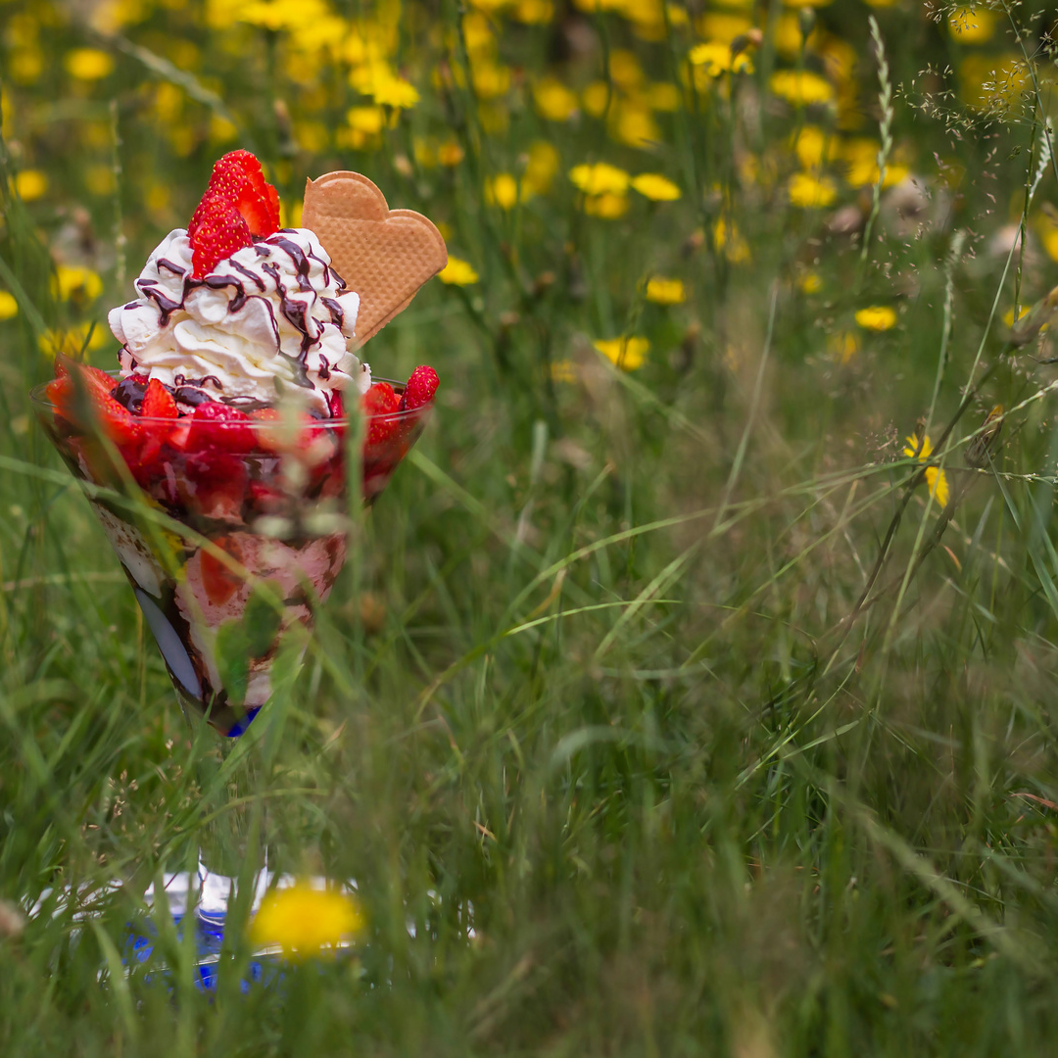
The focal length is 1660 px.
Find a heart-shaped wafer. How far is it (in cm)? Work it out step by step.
Location: (372, 246)
Opposite edges: (325, 173), (408, 304)
Span in the image = sqrt((408 - 325)^2 + (304 - 173)^2) = 155 px
Physical span: about 5.2 cm
Distance = focal length * physical span / span in the image = 1660 * 5.2 / 155 = 55.7 cm
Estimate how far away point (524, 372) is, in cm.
71.9
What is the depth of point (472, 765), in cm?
51.7
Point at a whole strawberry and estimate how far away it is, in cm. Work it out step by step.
Location: (231, 212)
Opposite edges: (196, 276), (257, 159)
Span in the image = sqrt((257 - 196)^2 + (276 - 159)^2) = 132 px
Physical span: about 4.2 cm
Distance = focal length * physical span / span in the image = 1660 * 4.2 / 132 = 52.8 cm
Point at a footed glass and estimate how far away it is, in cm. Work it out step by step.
Location: (233, 532)
Opposite edges: (201, 417), (262, 706)
Span in the image = sqrt((262 - 201)^2 + (706 - 417)^2) = 295 px
Physical span: about 8.9 cm
Distance = focal length * physical span / span in the image = 1660 * 8.9 / 295 = 50.1 cm
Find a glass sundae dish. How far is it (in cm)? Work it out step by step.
Location: (244, 417)
Opposite edges: (182, 698), (311, 184)
Span in the image = sqrt((311 - 182)^2 + (698 - 184)^2) = 530 px
Physical span: about 16.3 cm
Distance = focal length * physical span / span in the image = 1660 * 16.3 / 530 = 51.1 cm
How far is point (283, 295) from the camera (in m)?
0.505
